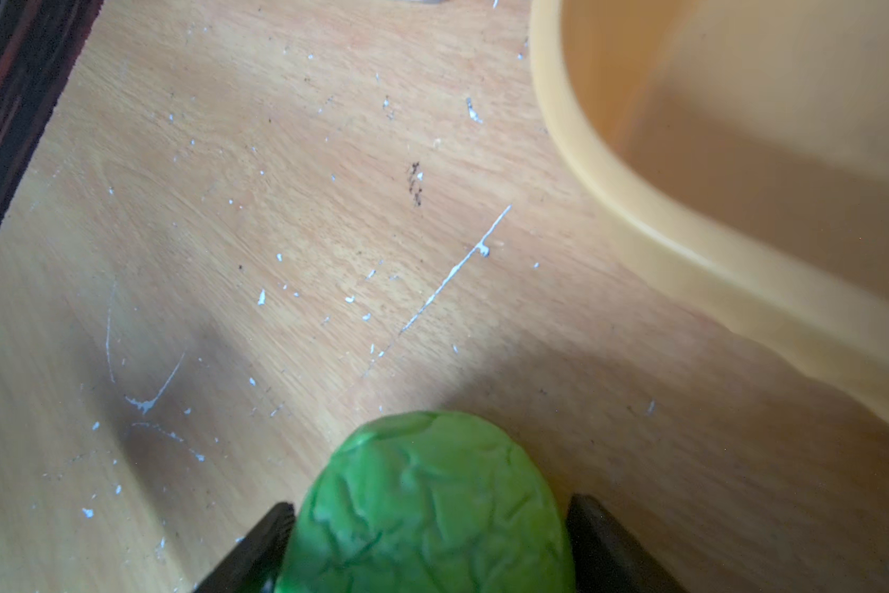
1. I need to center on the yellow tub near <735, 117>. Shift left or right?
right
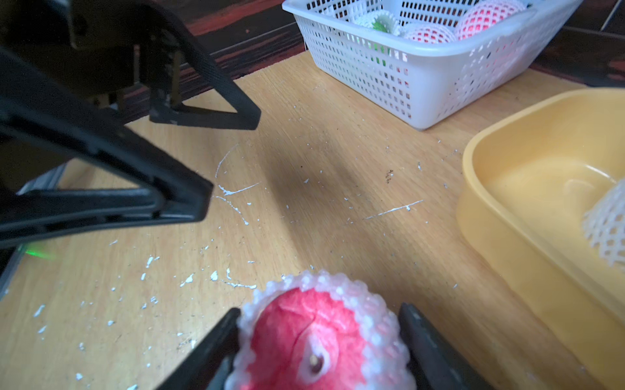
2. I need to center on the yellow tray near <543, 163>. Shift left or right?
right
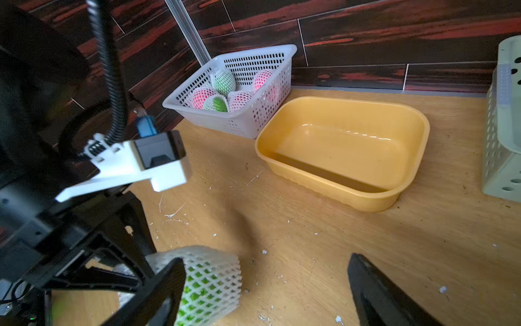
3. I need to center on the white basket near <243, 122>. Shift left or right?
left
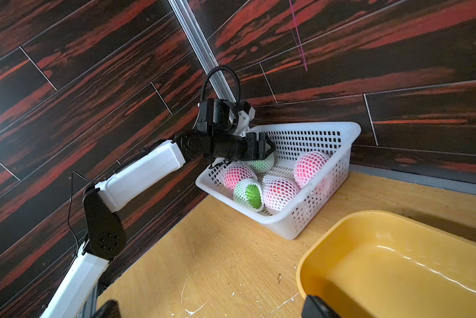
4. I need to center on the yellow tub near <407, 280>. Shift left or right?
right
